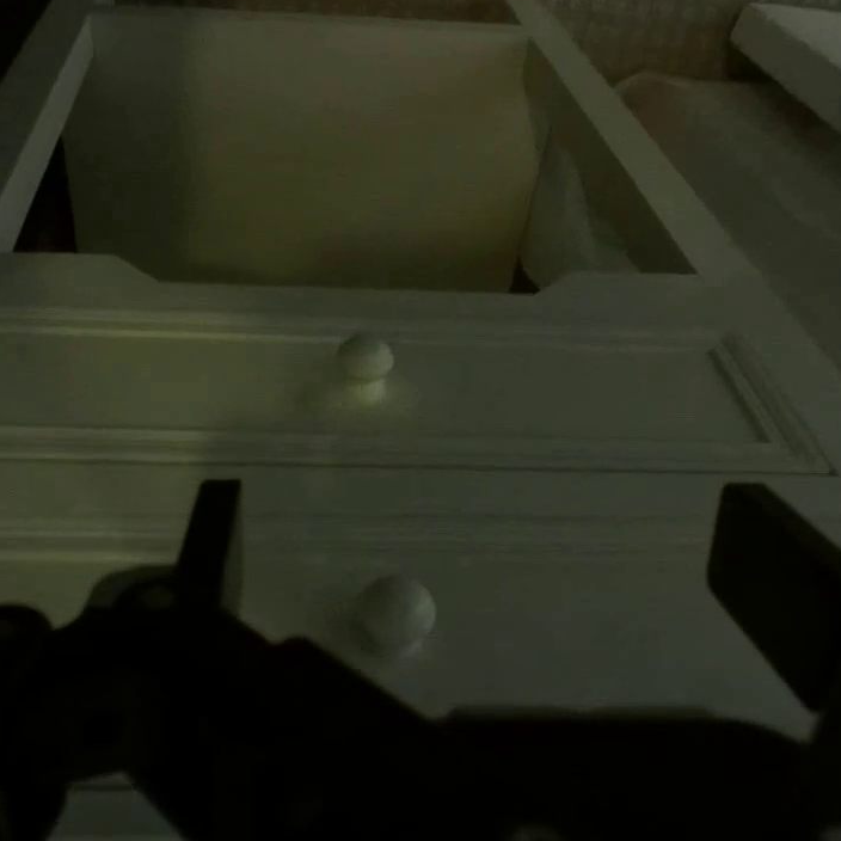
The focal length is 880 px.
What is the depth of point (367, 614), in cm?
21.7
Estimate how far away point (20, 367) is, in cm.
29.8
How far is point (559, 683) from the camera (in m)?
0.214
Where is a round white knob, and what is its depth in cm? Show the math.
Pixel: (396, 606)
Edges: (364, 644), (423, 585)
Size in the image = sqrt((423 - 364)^2 + (644 - 585)^2) = 83 px
Actual size ≈ 2.1 cm
Depth = focal length * actual size / size in the image = 880 * 2.1 / 83 = 22.3 cm
